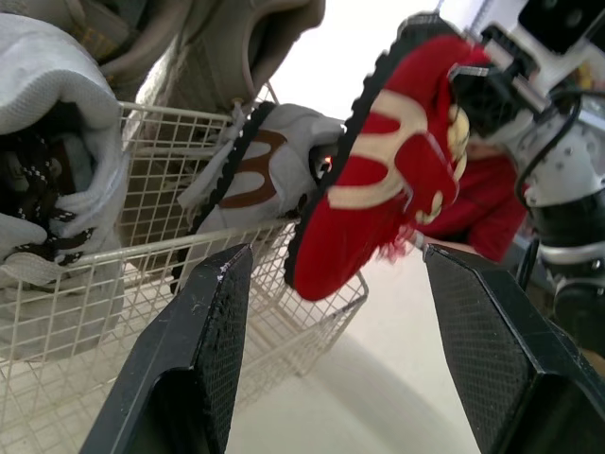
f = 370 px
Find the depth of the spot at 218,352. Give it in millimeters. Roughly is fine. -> Around 69 mm.
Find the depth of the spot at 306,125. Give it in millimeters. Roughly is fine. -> Around 255 mm.
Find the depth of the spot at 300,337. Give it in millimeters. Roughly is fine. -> Around 312 mm.
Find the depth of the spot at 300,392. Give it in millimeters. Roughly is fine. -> Around 342 mm.
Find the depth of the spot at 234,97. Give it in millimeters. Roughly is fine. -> Around 246 mm.
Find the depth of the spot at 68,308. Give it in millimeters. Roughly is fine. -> Around 160 mm.
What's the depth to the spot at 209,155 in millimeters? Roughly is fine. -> Around 255 mm.
